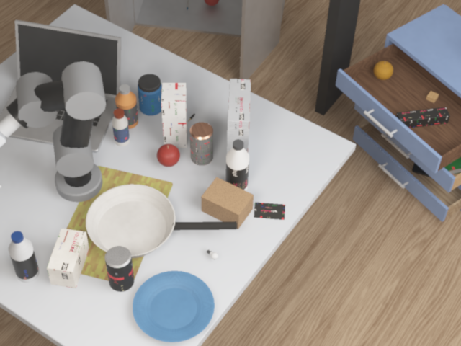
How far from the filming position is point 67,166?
2337 mm

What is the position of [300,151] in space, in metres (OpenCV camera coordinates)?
(0.205, -0.063, 2.580)

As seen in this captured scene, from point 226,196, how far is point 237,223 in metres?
0.08

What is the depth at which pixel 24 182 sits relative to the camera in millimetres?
2489

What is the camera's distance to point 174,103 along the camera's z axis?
2.44 m

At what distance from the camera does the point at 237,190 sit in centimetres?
239.8

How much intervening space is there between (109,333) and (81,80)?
634 millimetres

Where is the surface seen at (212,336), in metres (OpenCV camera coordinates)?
(-0.059, 0.546, 2.931)

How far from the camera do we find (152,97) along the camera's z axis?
259.3 cm

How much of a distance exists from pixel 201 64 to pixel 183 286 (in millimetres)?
1661

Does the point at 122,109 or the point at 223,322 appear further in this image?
the point at 223,322

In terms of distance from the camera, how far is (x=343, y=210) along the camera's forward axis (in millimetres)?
3274

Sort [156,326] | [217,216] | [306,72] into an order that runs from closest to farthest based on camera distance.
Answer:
1. [156,326]
2. [217,216]
3. [306,72]

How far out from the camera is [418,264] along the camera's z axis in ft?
10.26

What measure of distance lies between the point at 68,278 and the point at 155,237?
0.27 meters

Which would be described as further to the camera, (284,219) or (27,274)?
(284,219)

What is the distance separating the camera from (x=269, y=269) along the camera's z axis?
3.10m
